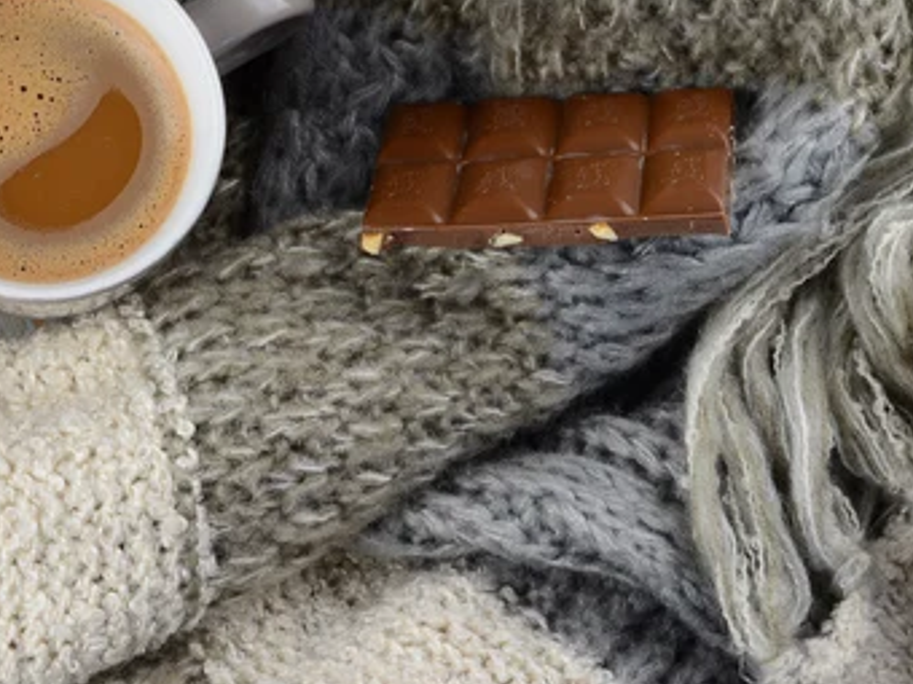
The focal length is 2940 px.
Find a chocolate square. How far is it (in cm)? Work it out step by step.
Location: (500, 191)
Endpoints: (455, 205), (546, 178)
Apparent span = √((546 - 455)² + (205 - 178)²) = 95 px
Physical span ≈ 2.2 cm
Depth = focal length × physical span / apparent span = 2940 × 2.2 / 95 = 68.1 cm
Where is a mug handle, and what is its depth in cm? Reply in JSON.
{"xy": [251, 14], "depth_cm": 69.6}
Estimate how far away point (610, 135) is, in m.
0.68
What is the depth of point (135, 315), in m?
0.70
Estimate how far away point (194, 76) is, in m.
0.69
